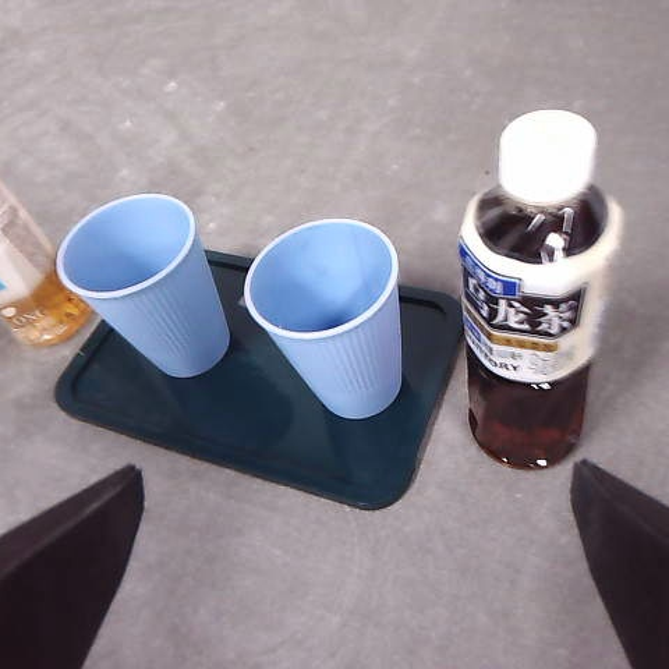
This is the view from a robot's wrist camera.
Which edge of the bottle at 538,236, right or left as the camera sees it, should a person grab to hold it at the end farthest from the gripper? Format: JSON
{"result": "right"}

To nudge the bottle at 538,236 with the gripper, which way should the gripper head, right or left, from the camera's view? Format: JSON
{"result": "right"}

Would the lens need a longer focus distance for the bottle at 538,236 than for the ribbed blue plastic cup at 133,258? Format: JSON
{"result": "no"}

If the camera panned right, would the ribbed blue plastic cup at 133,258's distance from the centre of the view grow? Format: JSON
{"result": "yes"}

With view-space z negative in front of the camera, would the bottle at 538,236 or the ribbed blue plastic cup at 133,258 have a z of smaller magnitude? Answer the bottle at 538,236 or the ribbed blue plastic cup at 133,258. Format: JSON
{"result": "the bottle"}

